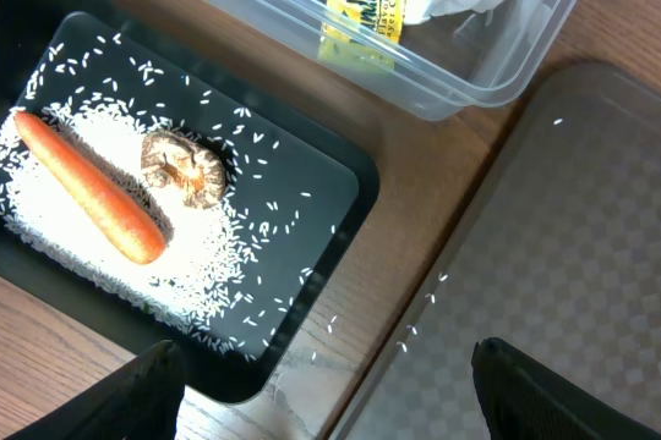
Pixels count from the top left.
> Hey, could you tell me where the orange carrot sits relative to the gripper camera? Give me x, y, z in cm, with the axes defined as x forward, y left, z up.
(26.1, 13.6, -0.1)
